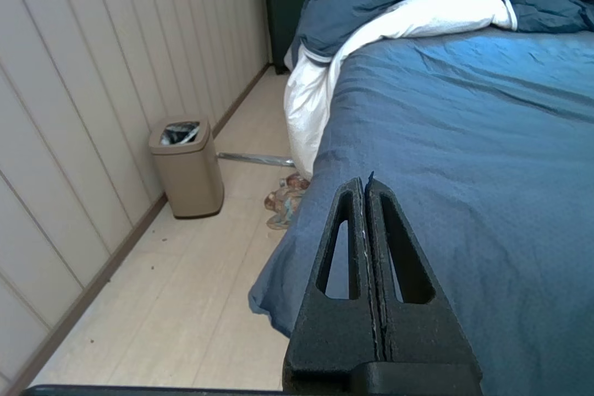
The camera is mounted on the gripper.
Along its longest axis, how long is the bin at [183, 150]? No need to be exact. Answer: The true length of the bin at [183, 150], not its pixel size, is 30 cm.
